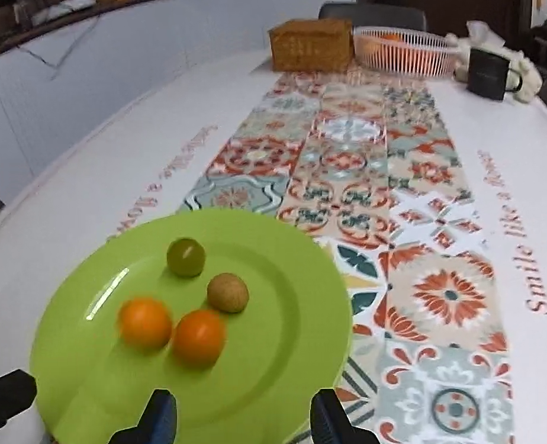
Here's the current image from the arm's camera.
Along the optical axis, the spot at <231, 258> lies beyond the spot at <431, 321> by 48 millimetres.
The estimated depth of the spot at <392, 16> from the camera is 1026 millimetres.
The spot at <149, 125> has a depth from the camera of 559 millimetres.
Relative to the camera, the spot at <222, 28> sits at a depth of 1668 millimetres.
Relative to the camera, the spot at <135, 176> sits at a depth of 422 millimetres.
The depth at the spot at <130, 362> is 210 millimetres.
